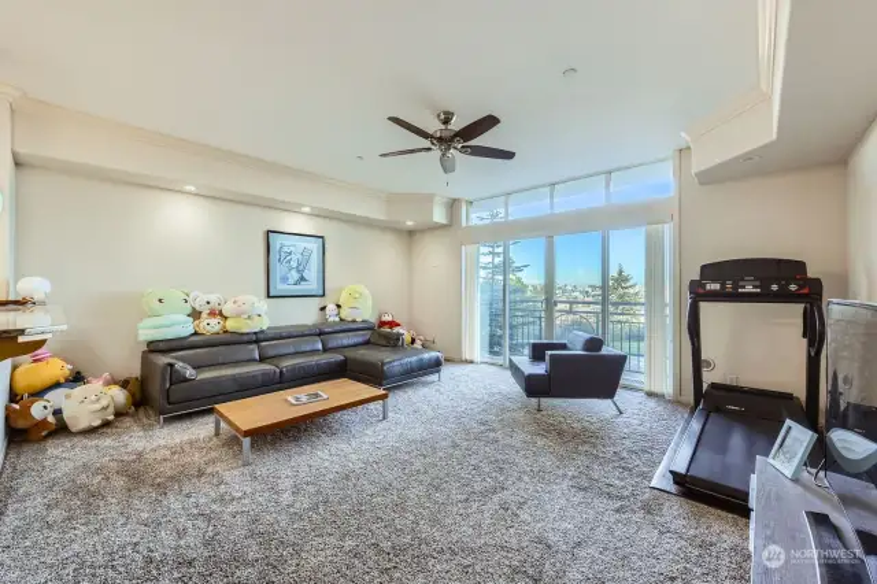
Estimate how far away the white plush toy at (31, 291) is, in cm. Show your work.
Opposite edges: (15, 288), (51, 288)
Actual span ≈ 30.1 cm
Span in pixels = 51 − 15 = 36 px
Focal length ≈ 380 px
Depth = focal length × actual span / span in pixels = 380 × 30.1 / 36 = 317.7 cm
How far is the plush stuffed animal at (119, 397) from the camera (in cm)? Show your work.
Opposite edges: (115, 384), (127, 413)
Actual span ≈ 30.1 cm
Span in pixels = √((127 − 115)² + (413 − 384)²) = 31 px
Depth = focal length × actual span / span in pixels = 380 × 30.1 / 31 = 369.0 cm
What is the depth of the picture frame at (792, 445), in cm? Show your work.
Opposite edges: (803, 426), (780, 472)
Actual span ≈ 24.3 cm
Span in pixels = √((803 − 780)² + (472 − 426)²) = 51 px
Depth = focal length × actual span / span in pixels = 380 × 24.3 / 51 = 181.1 cm
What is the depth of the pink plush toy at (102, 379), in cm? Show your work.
Opposite edges: (87, 382), (111, 375)
Actual span ≈ 25.4 cm
Span in pixels = √((111 − 87)² + (382 − 375)²) = 25 px
Depth = focal length × actual span / span in pixels = 380 × 25.4 / 25 = 386.1 cm
